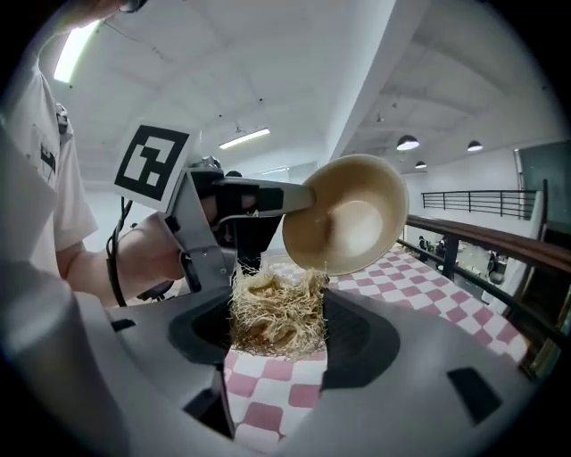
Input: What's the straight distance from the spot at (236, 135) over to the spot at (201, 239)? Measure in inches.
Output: My estimate is 173.6 in.
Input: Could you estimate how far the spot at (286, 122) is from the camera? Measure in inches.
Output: Depth: 125.9 in.
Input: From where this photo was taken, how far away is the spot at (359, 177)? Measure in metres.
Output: Roughly 0.122 m from the viewpoint.
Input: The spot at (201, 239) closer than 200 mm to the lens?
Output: yes
